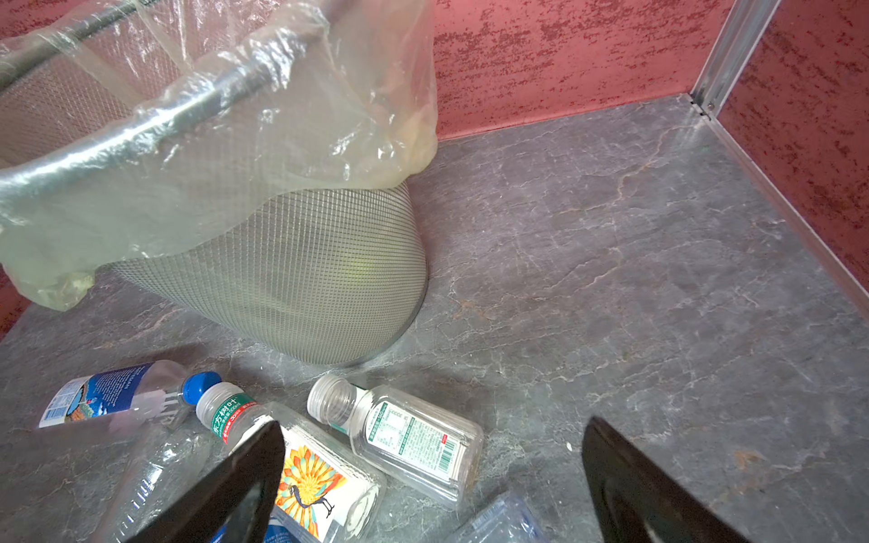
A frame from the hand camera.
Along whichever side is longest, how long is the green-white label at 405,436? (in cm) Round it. 8
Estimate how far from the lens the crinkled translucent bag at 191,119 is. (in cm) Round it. 11
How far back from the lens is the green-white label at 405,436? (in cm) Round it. 24
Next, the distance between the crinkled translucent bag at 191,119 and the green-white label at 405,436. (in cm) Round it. 23
